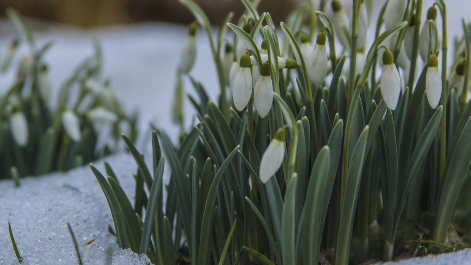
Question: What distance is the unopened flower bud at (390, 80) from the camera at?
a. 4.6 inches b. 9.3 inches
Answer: b.

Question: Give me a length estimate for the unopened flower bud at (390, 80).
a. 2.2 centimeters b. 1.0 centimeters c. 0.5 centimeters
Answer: a.

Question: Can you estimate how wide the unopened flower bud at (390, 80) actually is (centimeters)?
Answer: 0.7 centimeters

